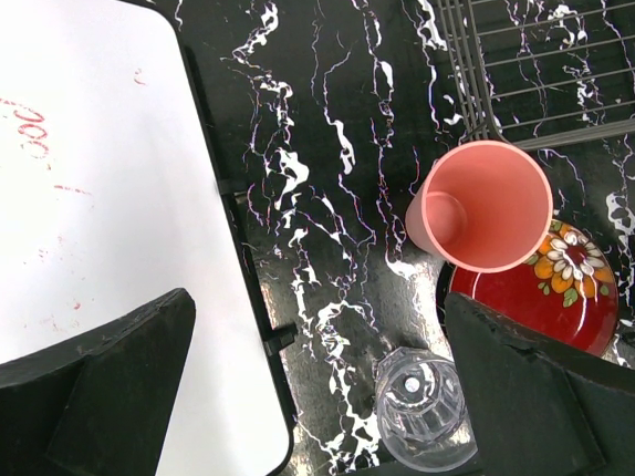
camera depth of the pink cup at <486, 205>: 35.5 cm
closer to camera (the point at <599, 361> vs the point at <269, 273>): the point at <599, 361>
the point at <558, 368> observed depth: 8.0 cm
